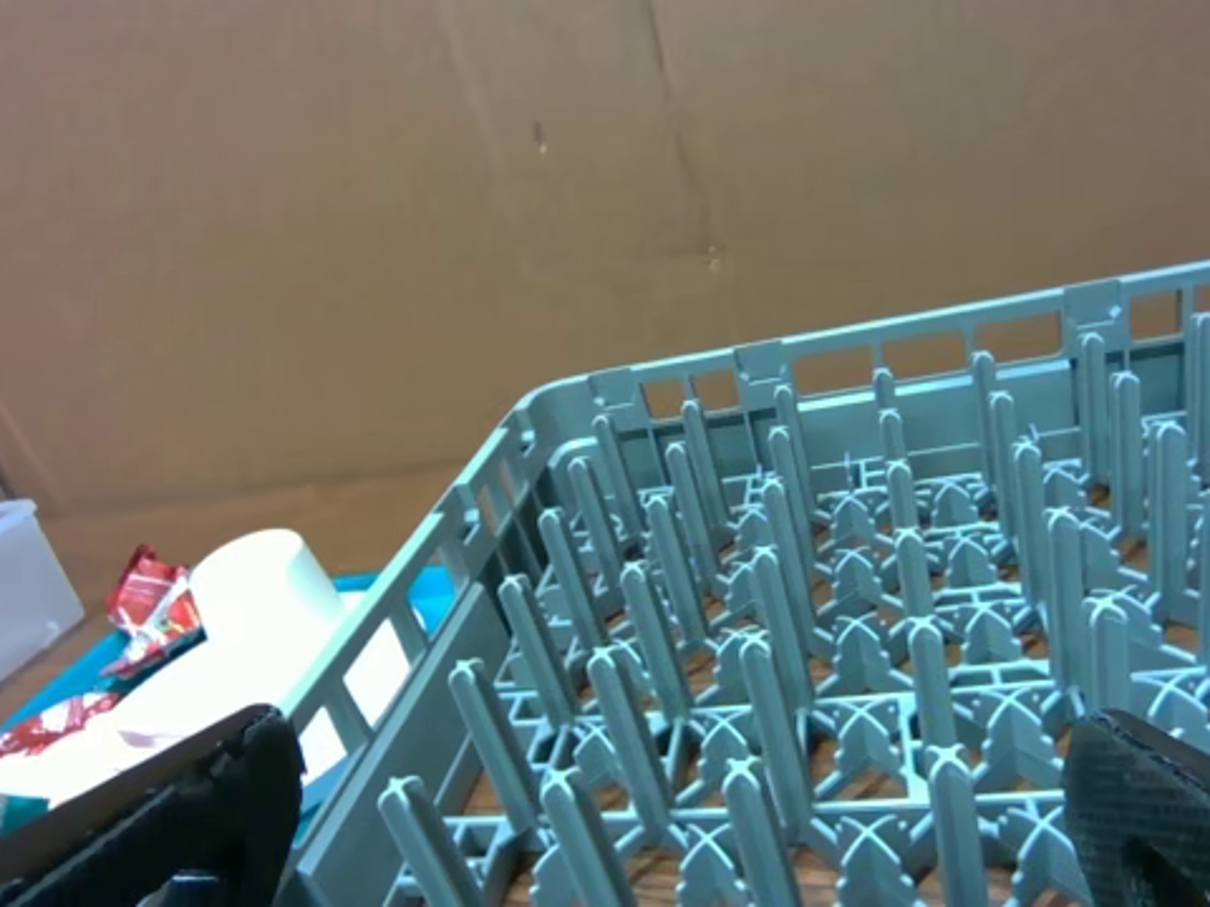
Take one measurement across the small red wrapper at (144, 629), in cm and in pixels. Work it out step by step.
Actual size: about 8.2 cm
Opposite edges: (118, 677), (180, 567)
Size in the image = sqrt((180 - 118)^2 + (677 - 567)^2) = 126 px
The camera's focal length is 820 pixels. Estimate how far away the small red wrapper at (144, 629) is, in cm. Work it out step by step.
Distance = focal length * actual size / size in the image = 820 * 8.2 / 126 = 53.4 cm
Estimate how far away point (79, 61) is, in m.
0.636
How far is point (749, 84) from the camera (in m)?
0.541
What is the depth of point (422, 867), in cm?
25.3
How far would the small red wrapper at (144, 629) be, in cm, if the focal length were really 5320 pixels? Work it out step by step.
Distance = focal length * actual size / size in the image = 5320 * 8.2 / 126 = 346.2 cm
